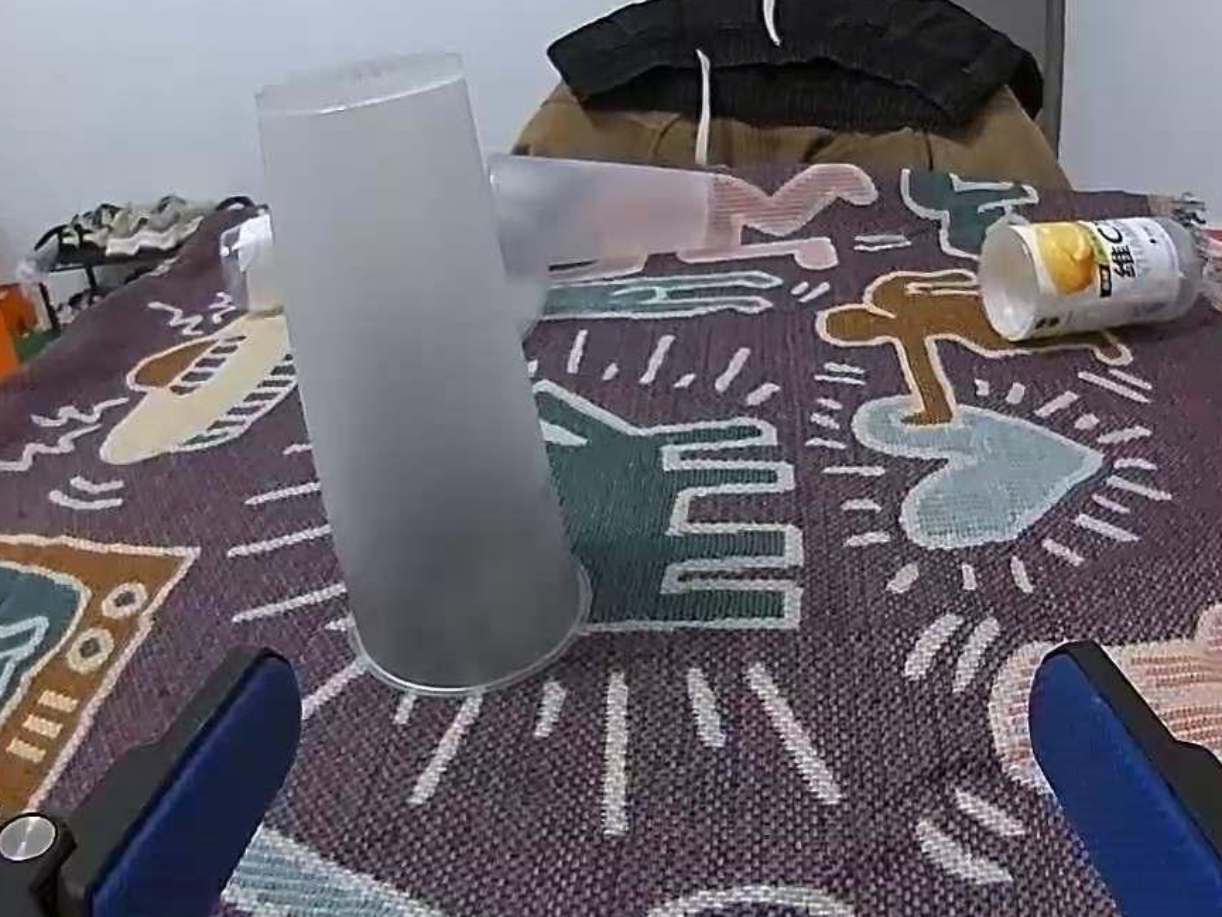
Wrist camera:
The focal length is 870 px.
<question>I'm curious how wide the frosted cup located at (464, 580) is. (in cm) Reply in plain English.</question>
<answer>The true width of the frosted cup located at (464, 580) is 6.5 centimeters.</answer>
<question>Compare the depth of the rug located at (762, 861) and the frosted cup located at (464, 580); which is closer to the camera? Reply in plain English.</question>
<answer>From the camera's viewpoint, the closer of the rug located at (762, 861) and the frosted cup located at (464, 580) is the rug.</answer>
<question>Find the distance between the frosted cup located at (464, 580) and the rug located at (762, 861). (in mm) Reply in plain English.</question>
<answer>The real-world distance between the frosted cup located at (464, 580) and the rug located at (762, 861) is approximately 119 millimeters.</answer>
